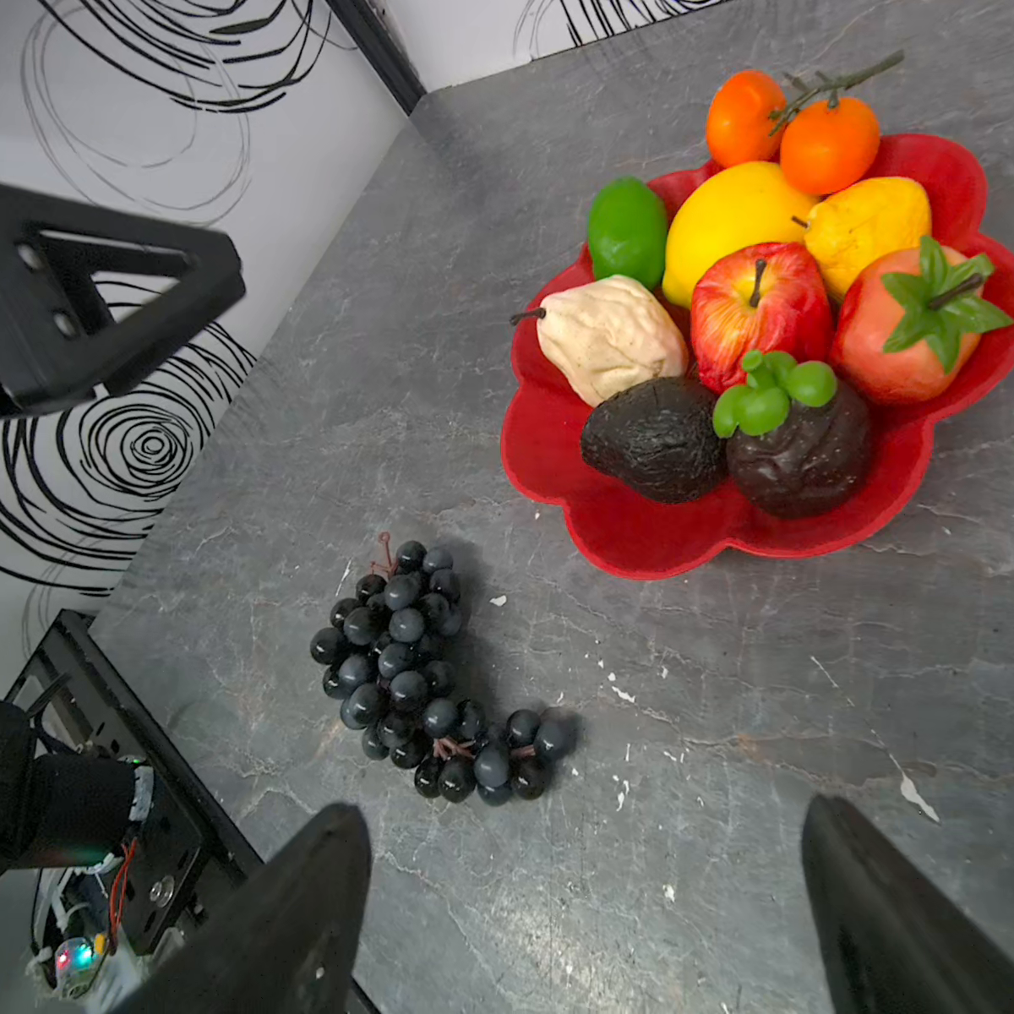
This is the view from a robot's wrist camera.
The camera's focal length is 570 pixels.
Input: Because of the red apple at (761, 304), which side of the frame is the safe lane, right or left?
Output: left
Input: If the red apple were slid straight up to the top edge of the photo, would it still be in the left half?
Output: no
